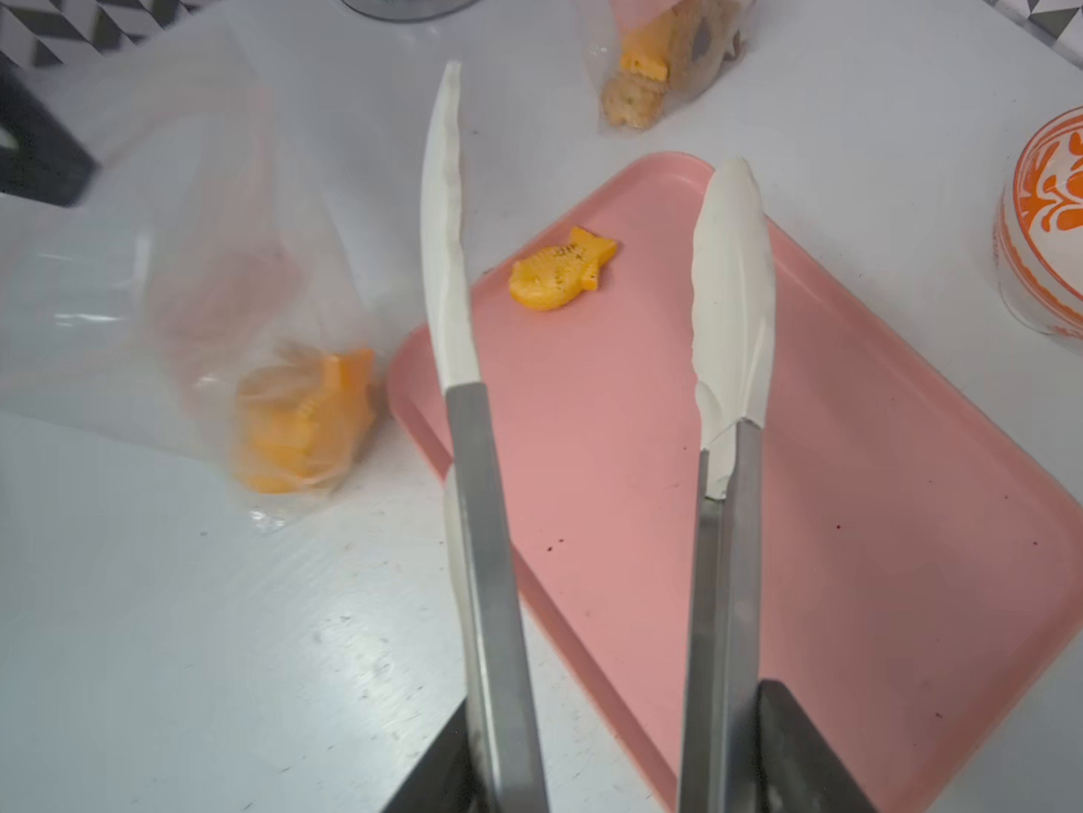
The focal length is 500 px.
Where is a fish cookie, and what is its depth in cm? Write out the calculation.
Position in the image: (562, 271)
Edges: (515, 299), (614, 241)
Apparent size = √((614 − 515)² + (299 − 241)²) = 115 px
Real size ≈ 6.8 cm
Distance from the camera = focal length × real size / apparent size = 500 × 6.8 / 115 = 29.6 cm
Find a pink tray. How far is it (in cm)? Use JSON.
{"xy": [847, 546], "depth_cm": 23.6}
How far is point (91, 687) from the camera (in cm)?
23.7
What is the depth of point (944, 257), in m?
0.29
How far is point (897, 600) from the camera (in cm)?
22.7
